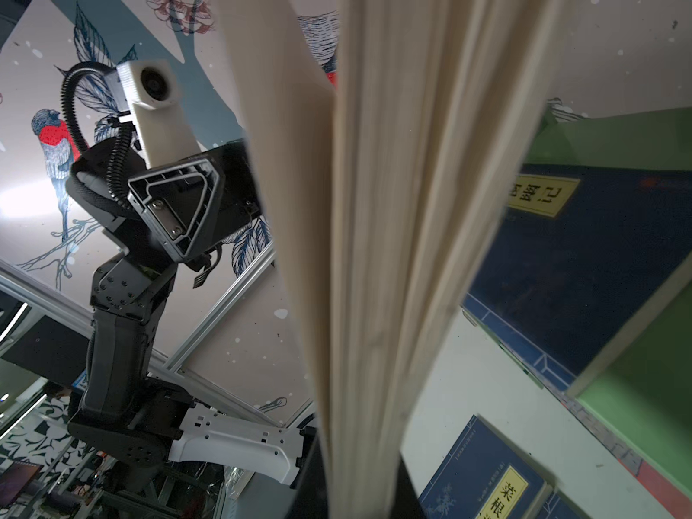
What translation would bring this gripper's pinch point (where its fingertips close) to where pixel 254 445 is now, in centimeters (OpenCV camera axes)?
(-14.6, 22.5, 37.4)

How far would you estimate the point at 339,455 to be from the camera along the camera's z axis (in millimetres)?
61

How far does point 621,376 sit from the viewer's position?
136 millimetres

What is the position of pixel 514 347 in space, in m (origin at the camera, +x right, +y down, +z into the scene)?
(0.104, 0.051, 0.178)

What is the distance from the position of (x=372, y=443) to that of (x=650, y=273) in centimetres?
16.9

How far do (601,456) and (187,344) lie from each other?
0.797 meters

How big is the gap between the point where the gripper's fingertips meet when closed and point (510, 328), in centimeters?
13.9

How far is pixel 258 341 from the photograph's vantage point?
79.1 cm

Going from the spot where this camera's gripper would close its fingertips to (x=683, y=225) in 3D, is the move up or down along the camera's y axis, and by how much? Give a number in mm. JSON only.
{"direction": "up", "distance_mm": 65}

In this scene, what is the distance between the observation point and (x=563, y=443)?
361 millimetres

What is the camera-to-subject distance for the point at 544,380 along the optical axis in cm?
15.6

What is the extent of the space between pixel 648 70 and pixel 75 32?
3.161ft

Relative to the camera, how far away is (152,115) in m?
0.236

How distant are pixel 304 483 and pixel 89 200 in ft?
1.122

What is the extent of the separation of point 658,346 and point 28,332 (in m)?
1.122

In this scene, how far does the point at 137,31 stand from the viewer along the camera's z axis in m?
0.552

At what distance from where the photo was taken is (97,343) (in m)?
0.347

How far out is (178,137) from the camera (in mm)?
251

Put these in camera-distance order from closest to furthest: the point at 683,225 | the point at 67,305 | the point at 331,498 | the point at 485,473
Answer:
the point at 331,498 < the point at 683,225 < the point at 485,473 < the point at 67,305

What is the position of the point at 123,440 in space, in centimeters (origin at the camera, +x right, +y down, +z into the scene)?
(-28.7, 21.9, 39.1)

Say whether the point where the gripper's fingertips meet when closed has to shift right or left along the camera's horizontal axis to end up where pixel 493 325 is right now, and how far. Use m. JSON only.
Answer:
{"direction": "right", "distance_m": 0.099}

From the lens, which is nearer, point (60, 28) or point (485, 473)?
point (485, 473)

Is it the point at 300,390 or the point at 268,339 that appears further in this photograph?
the point at 300,390

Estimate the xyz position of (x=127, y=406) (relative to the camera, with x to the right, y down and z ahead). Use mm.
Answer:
(-283, 179, 391)

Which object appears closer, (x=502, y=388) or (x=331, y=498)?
(x=331, y=498)

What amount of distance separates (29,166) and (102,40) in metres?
0.278

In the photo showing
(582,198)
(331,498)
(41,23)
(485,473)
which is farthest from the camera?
(41,23)
